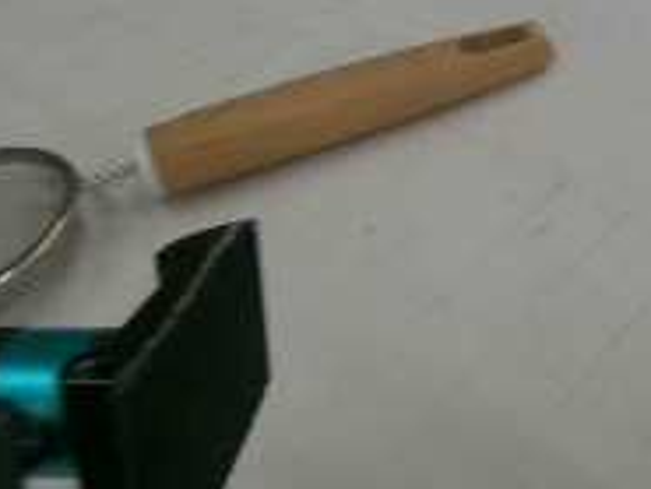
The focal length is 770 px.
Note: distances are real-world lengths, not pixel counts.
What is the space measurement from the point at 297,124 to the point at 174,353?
5.50 inches

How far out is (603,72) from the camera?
21.8cm

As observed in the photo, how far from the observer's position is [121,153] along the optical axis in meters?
0.245

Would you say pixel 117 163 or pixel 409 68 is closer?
pixel 409 68

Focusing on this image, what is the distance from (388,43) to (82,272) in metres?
0.119

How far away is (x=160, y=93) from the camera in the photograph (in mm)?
263

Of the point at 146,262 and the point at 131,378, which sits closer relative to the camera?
the point at 131,378

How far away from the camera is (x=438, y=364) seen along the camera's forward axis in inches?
6.51

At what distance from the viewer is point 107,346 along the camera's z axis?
76mm

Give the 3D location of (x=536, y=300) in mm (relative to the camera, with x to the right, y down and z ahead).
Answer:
(48, 13, 169)

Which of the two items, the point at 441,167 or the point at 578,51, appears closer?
the point at 441,167

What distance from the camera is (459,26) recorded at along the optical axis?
251 mm

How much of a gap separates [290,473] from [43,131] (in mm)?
156

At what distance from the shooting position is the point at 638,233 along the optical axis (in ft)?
0.573

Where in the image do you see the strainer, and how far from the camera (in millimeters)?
(343,96), 212 millimeters

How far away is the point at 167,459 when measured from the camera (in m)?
0.076

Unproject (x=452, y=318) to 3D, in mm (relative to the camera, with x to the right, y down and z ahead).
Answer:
(29, 17, 172)

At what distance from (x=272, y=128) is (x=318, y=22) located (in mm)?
78
